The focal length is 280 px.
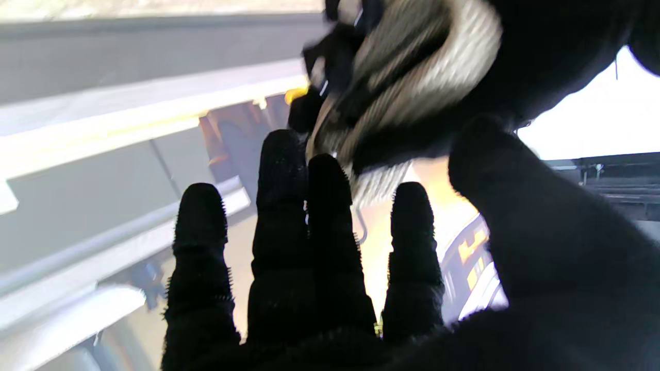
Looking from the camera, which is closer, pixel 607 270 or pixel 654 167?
pixel 607 270

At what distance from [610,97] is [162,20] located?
415.4 cm

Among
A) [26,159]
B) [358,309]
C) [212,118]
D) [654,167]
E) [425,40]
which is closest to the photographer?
[358,309]

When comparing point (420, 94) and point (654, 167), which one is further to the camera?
point (654, 167)

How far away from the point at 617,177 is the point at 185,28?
4899 millimetres

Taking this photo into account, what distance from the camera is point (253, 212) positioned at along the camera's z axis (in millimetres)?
422

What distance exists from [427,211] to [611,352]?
0.293 feet

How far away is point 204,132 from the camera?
39.4 cm

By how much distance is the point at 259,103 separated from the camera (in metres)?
0.453

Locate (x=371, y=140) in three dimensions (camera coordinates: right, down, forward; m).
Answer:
(0.019, -0.020, 0.129)

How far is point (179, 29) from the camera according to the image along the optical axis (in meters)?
0.392

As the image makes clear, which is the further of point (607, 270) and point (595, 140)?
point (595, 140)

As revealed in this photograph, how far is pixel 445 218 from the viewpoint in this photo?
779mm

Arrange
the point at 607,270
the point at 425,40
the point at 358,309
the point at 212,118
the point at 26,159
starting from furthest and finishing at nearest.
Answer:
the point at 212,118
the point at 26,159
the point at 425,40
the point at 358,309
the point at 607,270

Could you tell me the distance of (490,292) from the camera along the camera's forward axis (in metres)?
0.899

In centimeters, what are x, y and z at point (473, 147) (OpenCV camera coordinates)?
(4.0, -1.0, 7.8)

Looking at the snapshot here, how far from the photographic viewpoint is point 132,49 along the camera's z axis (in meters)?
0.354

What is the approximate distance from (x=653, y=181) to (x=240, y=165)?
4798mm

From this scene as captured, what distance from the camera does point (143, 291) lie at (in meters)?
0.327

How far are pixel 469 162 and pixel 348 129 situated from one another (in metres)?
0.071

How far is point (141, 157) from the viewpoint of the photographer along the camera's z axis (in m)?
0.344

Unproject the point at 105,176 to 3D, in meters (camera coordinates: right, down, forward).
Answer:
(-0.258, -0.010, 0.321)

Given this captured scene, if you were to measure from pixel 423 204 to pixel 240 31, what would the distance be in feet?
1.480
